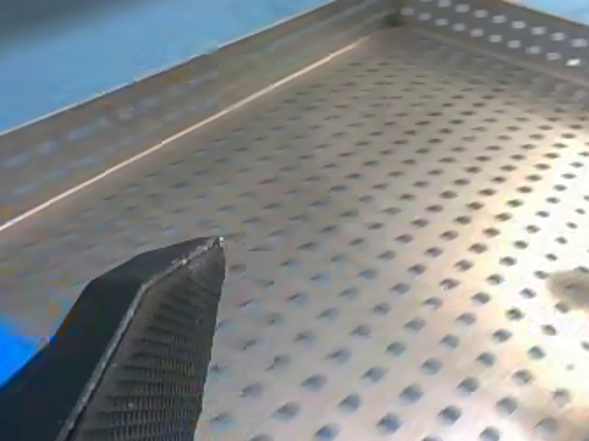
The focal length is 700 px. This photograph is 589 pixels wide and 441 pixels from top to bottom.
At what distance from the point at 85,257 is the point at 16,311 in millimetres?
34

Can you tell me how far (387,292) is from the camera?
0.267 meters

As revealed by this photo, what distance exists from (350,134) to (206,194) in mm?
90

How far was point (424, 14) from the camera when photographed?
478mm

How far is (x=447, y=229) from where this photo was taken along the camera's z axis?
30.2 centimetres

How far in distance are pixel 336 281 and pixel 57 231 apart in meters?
0.117

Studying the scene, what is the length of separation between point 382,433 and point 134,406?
15.4 centimetres

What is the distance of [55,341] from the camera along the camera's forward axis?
0.076 m

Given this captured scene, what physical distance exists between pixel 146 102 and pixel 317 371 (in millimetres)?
168

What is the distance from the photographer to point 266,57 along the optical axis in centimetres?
39.9

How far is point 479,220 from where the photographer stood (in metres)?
0.307

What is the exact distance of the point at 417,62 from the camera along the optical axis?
44.3 centimetres

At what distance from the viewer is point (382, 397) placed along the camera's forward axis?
226 millimetres

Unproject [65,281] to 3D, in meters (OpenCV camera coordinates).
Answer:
(-0.084, 0.023, 0.271)

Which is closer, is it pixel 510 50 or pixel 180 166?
pixel 180 166

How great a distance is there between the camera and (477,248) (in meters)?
0.292

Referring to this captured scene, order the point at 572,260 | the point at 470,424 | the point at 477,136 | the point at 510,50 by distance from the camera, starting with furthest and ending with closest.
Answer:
the point at 510,50, the point at 477,136, the point at 572,260, the point at 470,424

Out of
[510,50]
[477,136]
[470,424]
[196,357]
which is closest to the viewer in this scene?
[196,357]

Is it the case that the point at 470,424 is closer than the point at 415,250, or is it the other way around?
the point at 470,424

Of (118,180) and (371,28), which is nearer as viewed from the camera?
(118,180)

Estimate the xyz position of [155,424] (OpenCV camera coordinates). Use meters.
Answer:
(-0.015, 0.023, 0.079)

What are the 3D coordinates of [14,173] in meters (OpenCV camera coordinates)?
(-0.113, -0.020, 0.297)

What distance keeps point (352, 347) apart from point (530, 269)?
0.087 m
